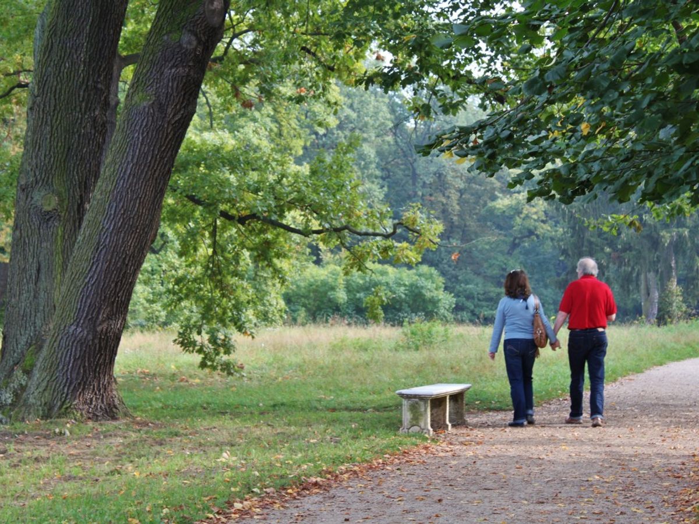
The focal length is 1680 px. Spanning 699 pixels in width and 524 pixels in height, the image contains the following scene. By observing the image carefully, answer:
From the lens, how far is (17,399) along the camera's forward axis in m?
19.8

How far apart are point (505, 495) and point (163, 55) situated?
8.25 m

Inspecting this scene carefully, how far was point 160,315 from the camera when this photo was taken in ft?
248

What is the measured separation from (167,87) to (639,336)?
117 ft

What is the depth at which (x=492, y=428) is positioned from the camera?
2039cm

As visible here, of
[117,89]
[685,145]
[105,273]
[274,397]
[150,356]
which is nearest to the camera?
[685,145]

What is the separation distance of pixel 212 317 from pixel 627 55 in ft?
78.1

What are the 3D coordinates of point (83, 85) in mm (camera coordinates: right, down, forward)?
(-3239, -2153, 20437)

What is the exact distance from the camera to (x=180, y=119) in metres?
19.3

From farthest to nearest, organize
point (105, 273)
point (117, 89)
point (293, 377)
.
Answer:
1. point (293, 377)
2. point (117, 89)
3. point (105, 273)

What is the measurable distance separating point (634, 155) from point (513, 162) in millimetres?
915

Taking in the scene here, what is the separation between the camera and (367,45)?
2486 centimetres

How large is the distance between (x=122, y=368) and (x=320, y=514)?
95.3ft

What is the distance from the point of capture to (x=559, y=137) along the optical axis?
37.8 feet

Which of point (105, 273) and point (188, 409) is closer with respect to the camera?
point (105, 273)

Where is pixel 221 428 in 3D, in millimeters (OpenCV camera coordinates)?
(-1505, 1957, 19750)

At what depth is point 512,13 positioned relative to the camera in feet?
28.8

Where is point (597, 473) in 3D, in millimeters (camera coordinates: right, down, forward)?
(2113, 1801, 14273)

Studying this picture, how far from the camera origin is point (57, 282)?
20609 mm

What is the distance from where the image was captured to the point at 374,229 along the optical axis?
31.7 m

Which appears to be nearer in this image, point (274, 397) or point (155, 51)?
point (155, 51)

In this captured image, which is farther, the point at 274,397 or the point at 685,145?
the point at 274,397

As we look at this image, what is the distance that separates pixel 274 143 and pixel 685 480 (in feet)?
115
